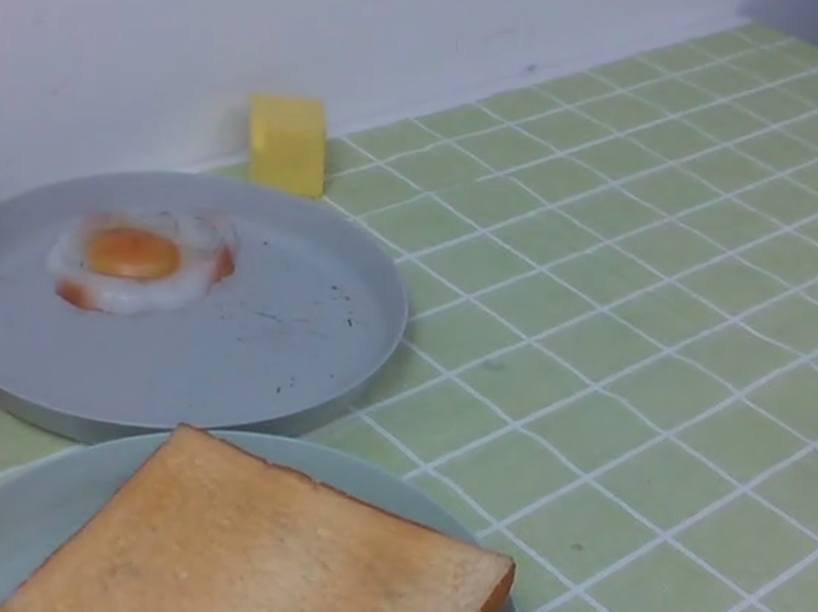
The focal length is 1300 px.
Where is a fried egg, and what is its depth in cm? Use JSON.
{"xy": [133, 262], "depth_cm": 57.9}
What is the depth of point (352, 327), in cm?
59.0
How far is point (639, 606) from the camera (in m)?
0.472
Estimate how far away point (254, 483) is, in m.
0.415
